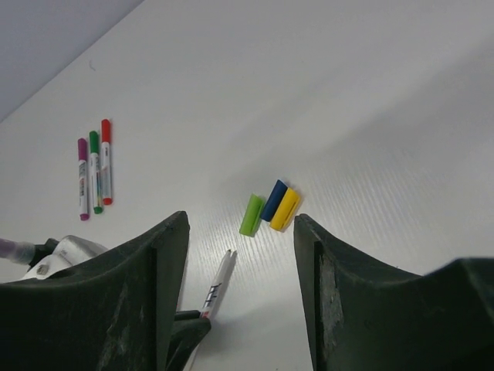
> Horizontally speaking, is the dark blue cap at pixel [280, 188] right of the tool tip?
Yes
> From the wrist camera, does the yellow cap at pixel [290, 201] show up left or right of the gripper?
Right
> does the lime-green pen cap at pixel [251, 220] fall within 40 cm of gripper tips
Yes
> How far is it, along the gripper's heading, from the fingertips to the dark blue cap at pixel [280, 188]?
10.0 cm
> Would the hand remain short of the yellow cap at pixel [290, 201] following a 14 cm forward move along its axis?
No
